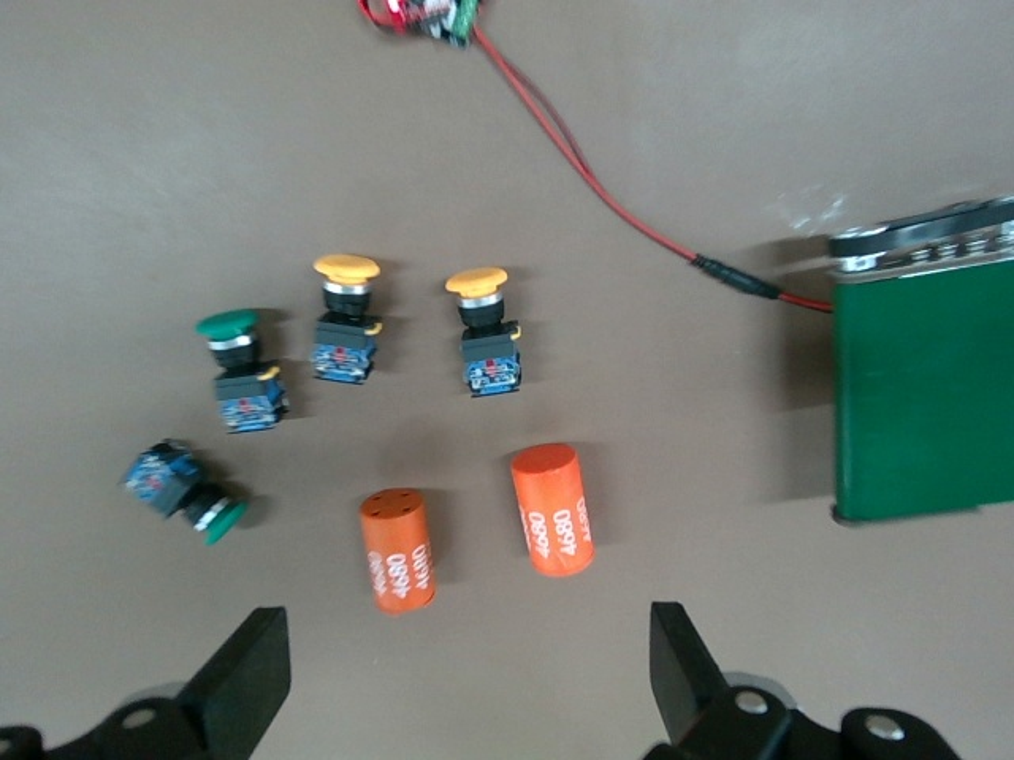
Guess how far the orange cylinder seen at <392, 515> is from the lens. Report lengths in metres.
0.422 m
What is the longest measurement of the orange cylinder seen at <392, 515>? Report lengths in metres.
0.088 m
Can the hand, opened 0.06 m, get around the orange cylinder seen at <392, 515>?
yep
